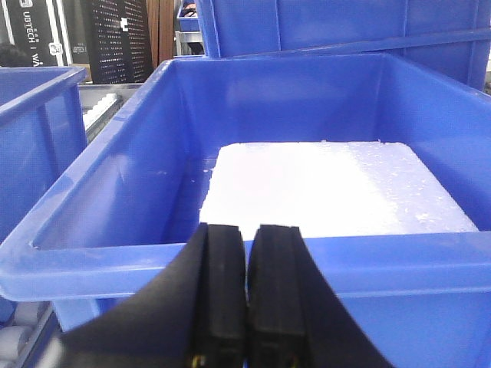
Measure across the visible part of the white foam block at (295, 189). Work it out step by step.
True size ≈ 23.6 cm
Edge pixels: (208, 192), (440, 185)
Size in pixels = √((440 − 208)² + (192 − 185)²) = 232 px
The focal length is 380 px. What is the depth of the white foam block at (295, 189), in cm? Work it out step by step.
Distance = focal length × true size / size in pixels = 380 × 23.6 / 232 = 38.7 cm
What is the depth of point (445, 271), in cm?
15.0
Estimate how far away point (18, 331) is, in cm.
31.7
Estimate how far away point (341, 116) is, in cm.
60.5
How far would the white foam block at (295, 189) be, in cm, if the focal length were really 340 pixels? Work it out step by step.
Distance = focal length × true size / size in pixels = 340 × 23.6 / 232 = 34.6 cm
